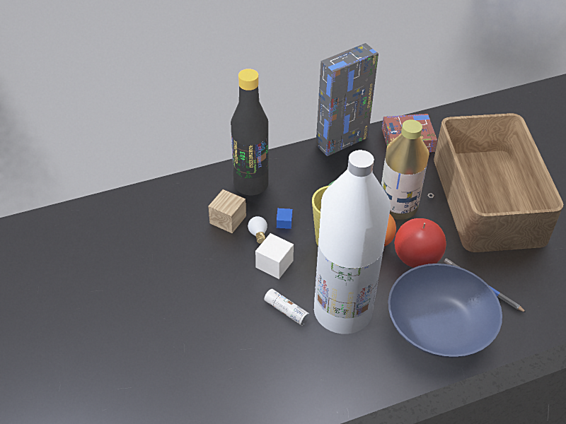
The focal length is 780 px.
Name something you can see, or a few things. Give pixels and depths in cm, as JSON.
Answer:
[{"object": "box", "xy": [345, 98], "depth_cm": 131.9}, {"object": "bottle", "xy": [405, 170], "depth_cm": 121.3}]

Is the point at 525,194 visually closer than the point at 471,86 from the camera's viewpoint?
Yes

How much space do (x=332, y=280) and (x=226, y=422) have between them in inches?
9.34

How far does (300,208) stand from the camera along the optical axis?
131.0 cm

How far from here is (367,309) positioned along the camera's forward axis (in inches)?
43.97

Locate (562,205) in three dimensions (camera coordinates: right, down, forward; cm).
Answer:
(42.8, -1.0, 120.4)

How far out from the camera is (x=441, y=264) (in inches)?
46.51

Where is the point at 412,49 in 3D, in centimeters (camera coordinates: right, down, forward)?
(43.4, -54.8, 263.6)

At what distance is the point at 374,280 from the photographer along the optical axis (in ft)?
3.525

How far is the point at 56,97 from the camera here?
244.1 centimetres

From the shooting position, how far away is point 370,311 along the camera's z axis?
3.716 ft

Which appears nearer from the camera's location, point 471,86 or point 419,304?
point 419,304

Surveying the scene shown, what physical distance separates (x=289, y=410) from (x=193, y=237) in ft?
1.120

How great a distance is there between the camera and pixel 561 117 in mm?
1475

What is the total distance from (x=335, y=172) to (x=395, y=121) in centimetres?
15.3

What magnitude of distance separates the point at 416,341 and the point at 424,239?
156 millimetres

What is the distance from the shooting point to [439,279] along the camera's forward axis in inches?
46.76

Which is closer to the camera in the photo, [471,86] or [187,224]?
[187,224]
